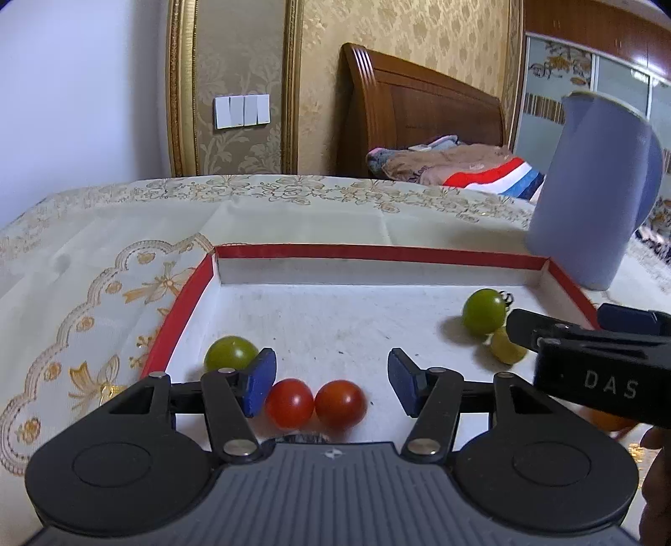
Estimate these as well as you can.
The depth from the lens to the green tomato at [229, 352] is 15.5 centimetres.
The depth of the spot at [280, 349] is 20.2 centimetres.
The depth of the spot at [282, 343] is 20.6 centimetres.
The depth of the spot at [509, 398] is 7.5 centimetres.
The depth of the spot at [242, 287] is 25.0 centimetres.
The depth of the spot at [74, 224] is 34.9 centimetres.
